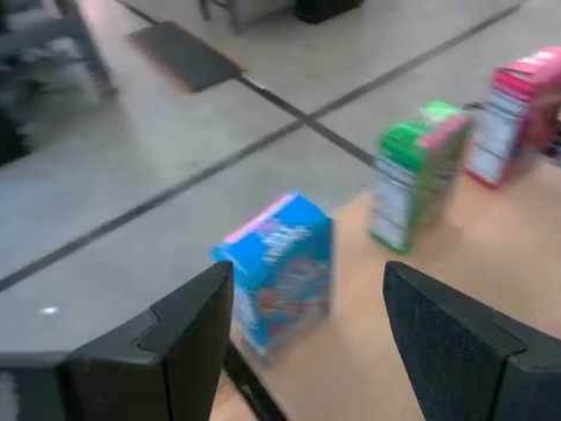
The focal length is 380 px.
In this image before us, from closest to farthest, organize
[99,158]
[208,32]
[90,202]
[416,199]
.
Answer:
1. [416,199]
2. [90,202]
3. [99,158]
4. [208,32]

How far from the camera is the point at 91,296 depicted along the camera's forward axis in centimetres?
158.1

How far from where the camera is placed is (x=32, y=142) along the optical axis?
96.79 inches

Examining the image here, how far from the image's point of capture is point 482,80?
7.922 ft

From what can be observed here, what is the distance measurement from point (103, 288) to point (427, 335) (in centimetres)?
174.3

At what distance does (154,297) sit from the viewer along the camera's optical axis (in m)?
1.550

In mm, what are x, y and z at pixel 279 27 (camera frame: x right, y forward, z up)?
(-7, 3269, 1579)

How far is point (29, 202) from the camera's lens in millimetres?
2046

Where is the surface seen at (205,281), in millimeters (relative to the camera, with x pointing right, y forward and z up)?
(-18, 90, -17)

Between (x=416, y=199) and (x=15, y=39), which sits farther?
(x=15, y=39)

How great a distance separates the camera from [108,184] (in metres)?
2.083

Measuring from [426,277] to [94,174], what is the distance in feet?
7.703

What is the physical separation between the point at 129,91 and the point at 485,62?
2521 mm

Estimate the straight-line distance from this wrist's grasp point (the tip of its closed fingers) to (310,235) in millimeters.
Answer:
125

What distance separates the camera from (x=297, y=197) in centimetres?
24.9

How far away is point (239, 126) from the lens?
7.630ft

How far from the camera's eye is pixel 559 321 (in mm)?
304

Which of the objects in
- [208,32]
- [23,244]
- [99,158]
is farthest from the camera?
[208,32]

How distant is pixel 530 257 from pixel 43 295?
1.807 m

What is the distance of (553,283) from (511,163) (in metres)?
0.126

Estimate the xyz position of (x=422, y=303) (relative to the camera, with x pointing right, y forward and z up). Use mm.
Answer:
(31, 83, -20)

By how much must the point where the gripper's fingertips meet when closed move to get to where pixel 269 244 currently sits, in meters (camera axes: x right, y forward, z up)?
(-0.016, 0.116, 0.000)

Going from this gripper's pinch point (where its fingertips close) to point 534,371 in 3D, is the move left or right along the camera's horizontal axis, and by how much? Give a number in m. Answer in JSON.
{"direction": "right", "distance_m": 0.025}

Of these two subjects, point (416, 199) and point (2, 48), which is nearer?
point (416, 199)

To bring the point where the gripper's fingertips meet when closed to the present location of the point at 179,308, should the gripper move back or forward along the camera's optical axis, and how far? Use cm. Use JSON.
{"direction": "back", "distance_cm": 3.5}

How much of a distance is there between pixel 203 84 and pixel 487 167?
2592mm

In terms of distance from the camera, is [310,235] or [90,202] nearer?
[310,235]
